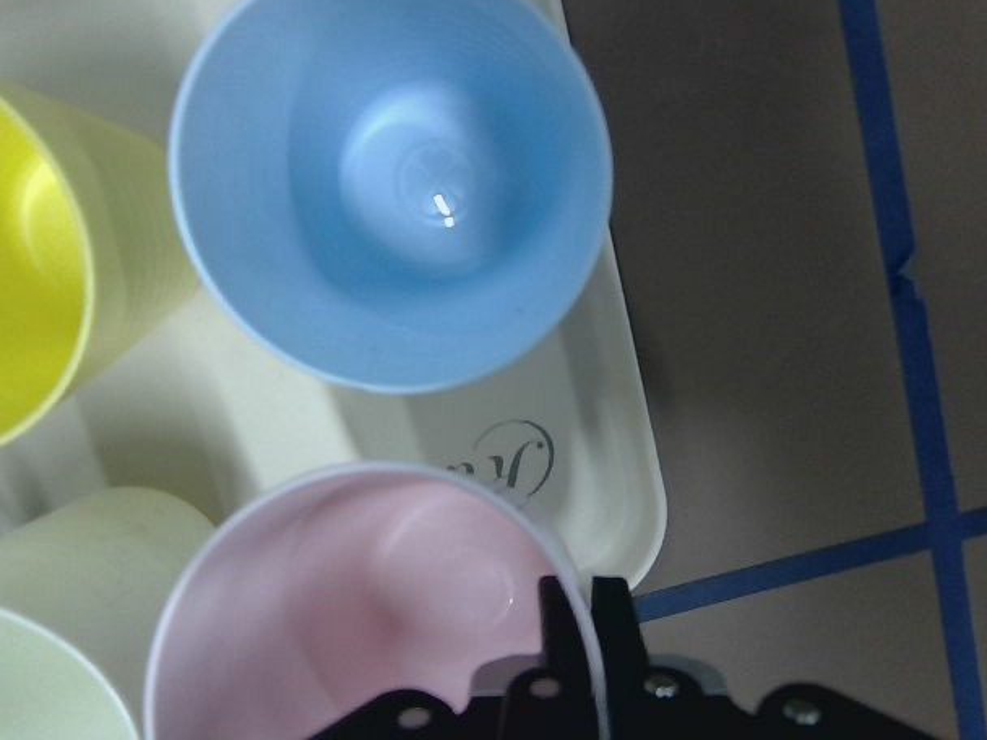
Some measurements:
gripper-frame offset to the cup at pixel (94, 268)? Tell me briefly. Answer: Approximately 3.8 inches left, 3.0 inches up and 0.2 inches back.
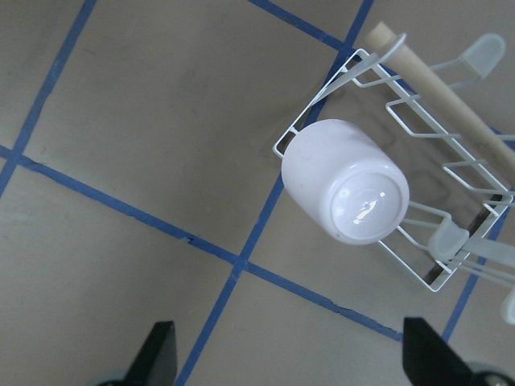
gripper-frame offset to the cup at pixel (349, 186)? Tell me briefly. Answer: Approximately 1.6 inches right, 2.2 inches up and 2.5 inches forward.
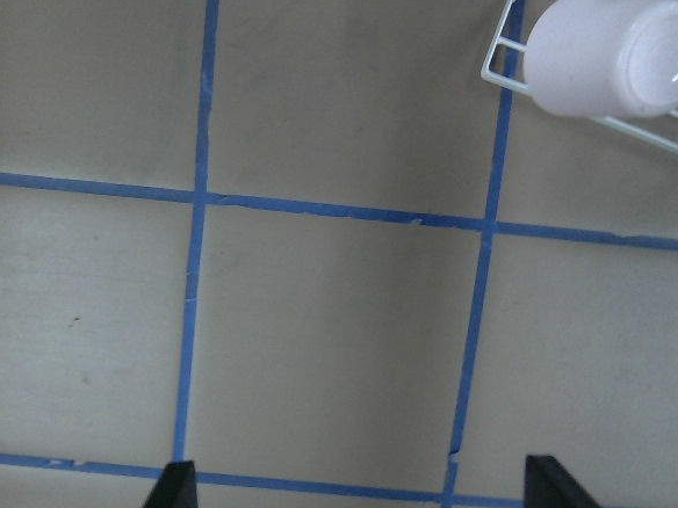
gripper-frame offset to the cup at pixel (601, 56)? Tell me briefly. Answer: Approximately 5.5 inches right, 6.4 inches up and 5.4 inches forward.
